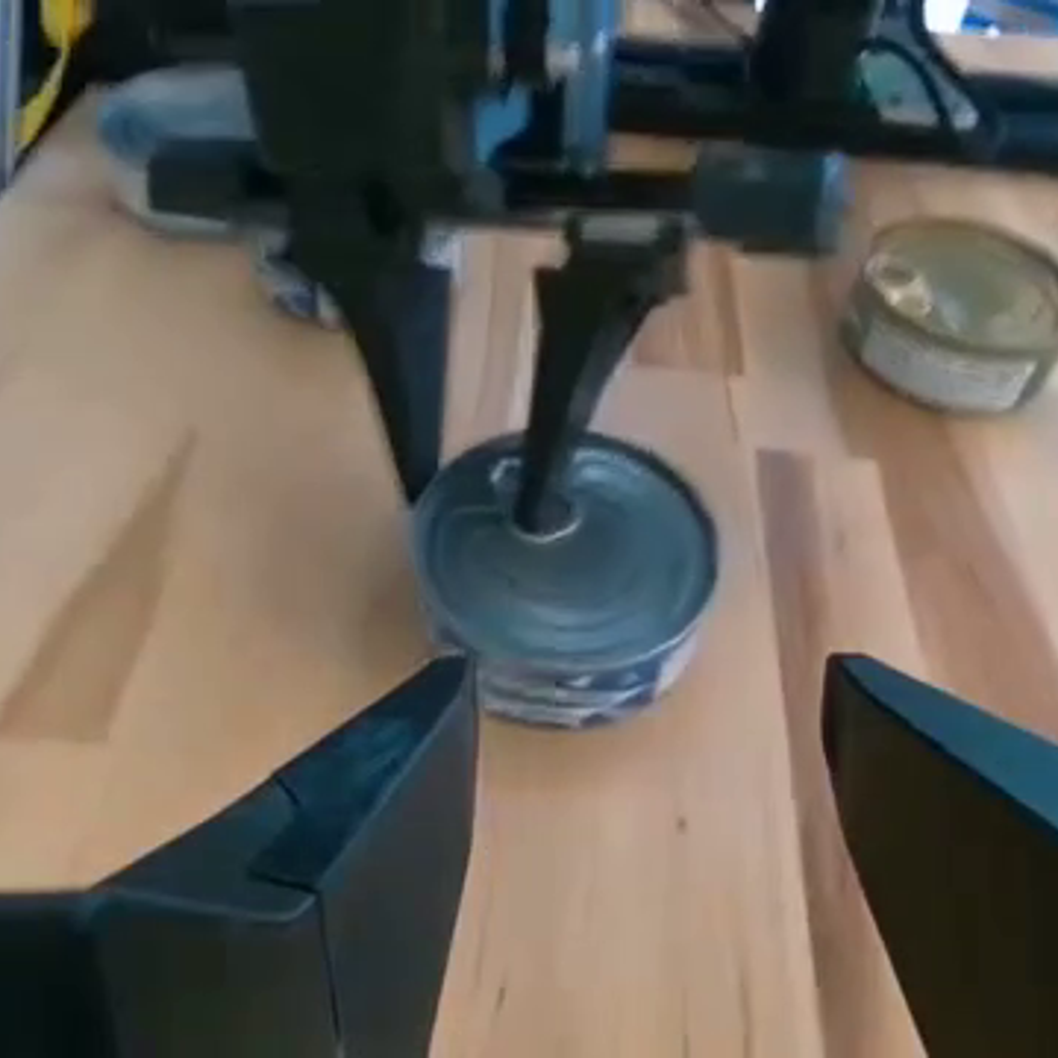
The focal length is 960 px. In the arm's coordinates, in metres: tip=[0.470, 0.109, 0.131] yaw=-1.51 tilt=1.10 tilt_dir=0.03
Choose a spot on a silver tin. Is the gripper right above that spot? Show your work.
Silver tin: at (571, 606)
Spot straight below the gripper: (580, 1033)
Error right in the image: about -0.005 m
Error up in the image: about 0.098 m
Image right, in the arm's axes = (cos(yaw), sin(yaw)) = (cos(-1.51), sin(-1.51)) = (0.061, -0.998)
Image up, in the arm's axes = (-sin(yaw), cos(yaw)) = (0.998, 0.061)
Move = error right * image right + error up * image up = -0.005 * (0.061, -0.998) + 0.098 * (0.998, 0.061) = (0.097, 0.011) m
Target = tip + move = (0.470, 0.109) + (0.097, 0.011) = (0.567, 0.120) m
Distance to move = sqrt(0.097^2 + 0.011^2) = 0.098 m
Lined up (within 0.02 m)? 0.098 >= 0.02, so no
